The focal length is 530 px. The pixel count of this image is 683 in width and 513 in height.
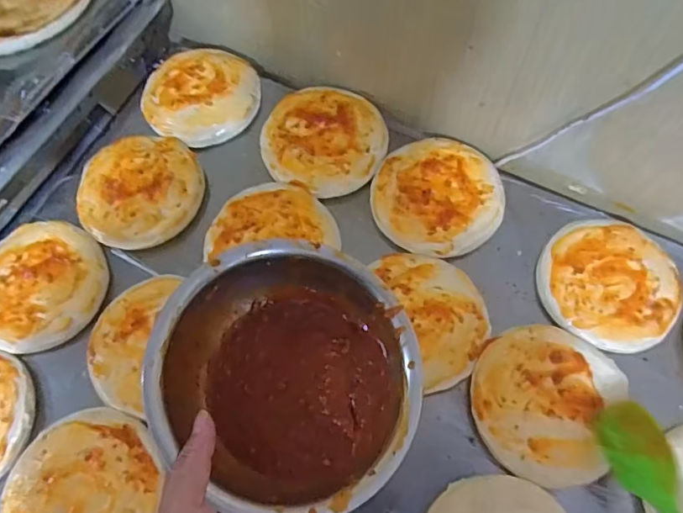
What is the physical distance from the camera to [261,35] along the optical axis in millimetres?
697

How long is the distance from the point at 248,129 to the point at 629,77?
16.92 inches

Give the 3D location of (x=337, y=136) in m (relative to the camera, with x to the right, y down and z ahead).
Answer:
(-0.005, -0.147, 0.647)

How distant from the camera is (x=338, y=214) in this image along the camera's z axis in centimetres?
62.5

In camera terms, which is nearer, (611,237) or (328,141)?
(611,237)

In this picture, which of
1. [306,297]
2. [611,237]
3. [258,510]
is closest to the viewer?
[258,510]

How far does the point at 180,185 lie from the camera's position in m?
0.618

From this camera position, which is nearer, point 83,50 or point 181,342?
point 181,342

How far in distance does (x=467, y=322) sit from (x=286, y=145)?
0.300 metres

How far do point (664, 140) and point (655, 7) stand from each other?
5.94 inches

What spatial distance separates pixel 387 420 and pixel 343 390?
0.043 meters

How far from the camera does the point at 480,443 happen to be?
521 millimetres

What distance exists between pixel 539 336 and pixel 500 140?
229mm

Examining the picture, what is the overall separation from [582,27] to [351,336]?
325 millimetres

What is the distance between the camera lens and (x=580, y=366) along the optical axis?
1.738 ft

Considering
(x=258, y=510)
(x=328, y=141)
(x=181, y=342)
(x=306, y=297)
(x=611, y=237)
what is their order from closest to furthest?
(x=258, y=510) < (x=181, y=342) < (x=306, y=297) < (x=611, y=237) < (x=328, y=141)

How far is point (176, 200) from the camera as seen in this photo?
2.016ft

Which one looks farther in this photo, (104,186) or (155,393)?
(104,186)

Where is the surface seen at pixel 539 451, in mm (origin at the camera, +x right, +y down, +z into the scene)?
(190, 187, 506)

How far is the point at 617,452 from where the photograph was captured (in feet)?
1.573

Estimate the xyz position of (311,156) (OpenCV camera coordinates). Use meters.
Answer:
(-0.037, -0.120, 0.636)

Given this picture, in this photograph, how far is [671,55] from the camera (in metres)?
0.419

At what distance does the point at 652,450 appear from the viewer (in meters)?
0.463
